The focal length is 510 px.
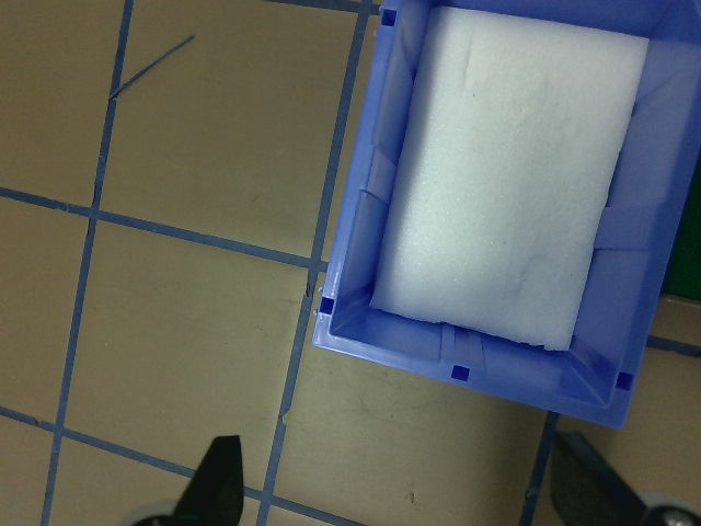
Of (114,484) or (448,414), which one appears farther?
(114,484)

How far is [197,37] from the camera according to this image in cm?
49.6

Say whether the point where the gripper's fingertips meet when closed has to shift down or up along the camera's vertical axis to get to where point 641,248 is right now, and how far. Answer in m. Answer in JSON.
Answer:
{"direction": "up", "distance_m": 0.068}

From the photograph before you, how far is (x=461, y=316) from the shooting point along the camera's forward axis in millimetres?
429

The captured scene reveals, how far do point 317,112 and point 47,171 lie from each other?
0.30 meters

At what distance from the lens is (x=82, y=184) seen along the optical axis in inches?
20.75

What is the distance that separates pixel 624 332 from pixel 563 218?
4.99 inches

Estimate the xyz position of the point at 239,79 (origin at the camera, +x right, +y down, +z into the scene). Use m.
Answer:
(-0.110, -0.179, 0.490)

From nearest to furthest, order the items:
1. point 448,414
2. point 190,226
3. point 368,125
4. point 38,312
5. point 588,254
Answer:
1. point 368,125
2. point 588,254
3. point 448,414
4. point 190,226
5. point 38,312

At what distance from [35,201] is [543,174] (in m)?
0.51

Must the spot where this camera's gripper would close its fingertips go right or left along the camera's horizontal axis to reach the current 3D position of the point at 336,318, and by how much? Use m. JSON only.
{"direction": "left", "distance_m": 0.024}

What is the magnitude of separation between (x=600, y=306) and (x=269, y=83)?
0.35 meters

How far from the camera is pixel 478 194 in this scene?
0.42 m

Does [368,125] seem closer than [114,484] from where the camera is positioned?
Yes

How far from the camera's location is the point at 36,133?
534 mm

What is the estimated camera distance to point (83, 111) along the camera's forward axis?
0.52 metres

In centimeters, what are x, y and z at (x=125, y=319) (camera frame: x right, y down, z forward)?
(-23.6, 5.6, 52.6)

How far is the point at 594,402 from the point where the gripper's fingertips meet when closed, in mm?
207

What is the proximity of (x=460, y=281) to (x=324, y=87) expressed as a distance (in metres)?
0.22

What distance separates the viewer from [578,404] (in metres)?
0.31

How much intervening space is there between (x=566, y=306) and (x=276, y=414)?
288 millimetres

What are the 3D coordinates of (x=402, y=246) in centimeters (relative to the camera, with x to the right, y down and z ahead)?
(4.2, -1.6, 43.5)

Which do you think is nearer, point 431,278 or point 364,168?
point 364,168

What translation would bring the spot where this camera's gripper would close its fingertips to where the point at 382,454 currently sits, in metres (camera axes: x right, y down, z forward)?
(0.015, 0.122, 0.321)

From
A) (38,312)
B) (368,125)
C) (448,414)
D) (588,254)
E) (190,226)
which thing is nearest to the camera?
(368,125)

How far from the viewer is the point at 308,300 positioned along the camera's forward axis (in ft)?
1.60

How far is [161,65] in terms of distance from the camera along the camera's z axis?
50.4 centimetres
